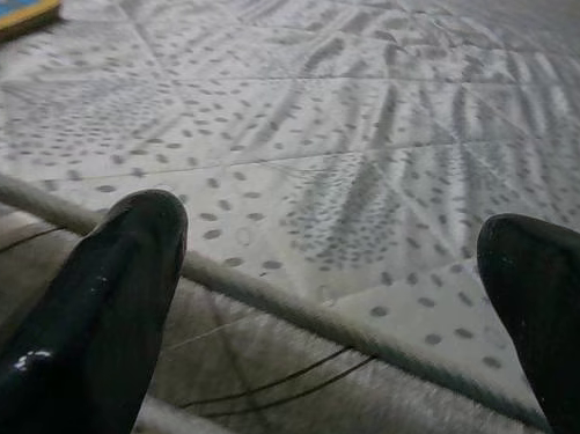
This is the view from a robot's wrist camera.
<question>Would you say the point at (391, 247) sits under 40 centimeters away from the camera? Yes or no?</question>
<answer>Yes</answer>
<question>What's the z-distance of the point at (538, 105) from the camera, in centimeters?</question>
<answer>46.6 centimeters</answer>
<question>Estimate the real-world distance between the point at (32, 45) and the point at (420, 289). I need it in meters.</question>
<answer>0.288 meters</answer>
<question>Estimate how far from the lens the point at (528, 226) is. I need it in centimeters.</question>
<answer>8.6 centimeters</answer>
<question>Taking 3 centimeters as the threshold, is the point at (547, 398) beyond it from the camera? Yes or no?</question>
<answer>Yes</answer>
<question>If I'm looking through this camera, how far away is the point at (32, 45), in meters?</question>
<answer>0.309 meters</answer>
